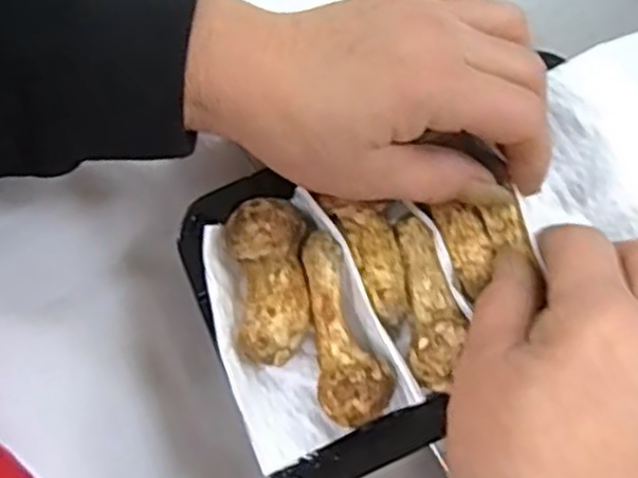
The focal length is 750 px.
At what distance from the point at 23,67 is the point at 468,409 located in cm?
20.7

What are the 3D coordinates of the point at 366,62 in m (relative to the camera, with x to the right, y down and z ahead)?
(0.017, -0.064, 0.264)

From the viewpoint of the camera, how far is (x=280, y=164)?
285 mm

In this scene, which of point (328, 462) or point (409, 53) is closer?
point (409, 53)

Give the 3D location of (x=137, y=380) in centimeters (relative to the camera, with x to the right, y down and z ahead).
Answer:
(-8.5, 6.4, 36.2)

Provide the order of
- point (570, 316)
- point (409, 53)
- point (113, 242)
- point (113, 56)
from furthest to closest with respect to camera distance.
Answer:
point (113, 242)
point (113, 56)
point (409, 53)
point (570, 316)

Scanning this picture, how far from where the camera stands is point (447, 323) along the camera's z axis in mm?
298

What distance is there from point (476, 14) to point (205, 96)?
4.41 inches

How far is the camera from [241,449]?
15.25 inches

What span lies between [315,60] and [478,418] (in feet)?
0.435

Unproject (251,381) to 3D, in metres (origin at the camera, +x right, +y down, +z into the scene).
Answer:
(-0.027, 0.055, 0.307)

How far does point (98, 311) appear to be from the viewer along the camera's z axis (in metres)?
0.355

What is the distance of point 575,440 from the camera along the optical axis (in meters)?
0.224

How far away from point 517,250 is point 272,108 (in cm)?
11.6

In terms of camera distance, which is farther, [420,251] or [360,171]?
[420,251]

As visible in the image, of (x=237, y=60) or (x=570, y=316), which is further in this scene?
(x=237, y=60)

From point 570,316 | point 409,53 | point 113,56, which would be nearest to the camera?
point 570,316

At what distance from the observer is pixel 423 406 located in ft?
1.021

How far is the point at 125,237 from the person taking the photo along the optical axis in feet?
1.218

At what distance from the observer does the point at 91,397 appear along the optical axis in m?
0.345

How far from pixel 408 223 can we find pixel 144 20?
13.7 centimetres

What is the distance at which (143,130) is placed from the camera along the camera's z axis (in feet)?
1.014

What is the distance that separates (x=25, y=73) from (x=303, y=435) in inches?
7.03
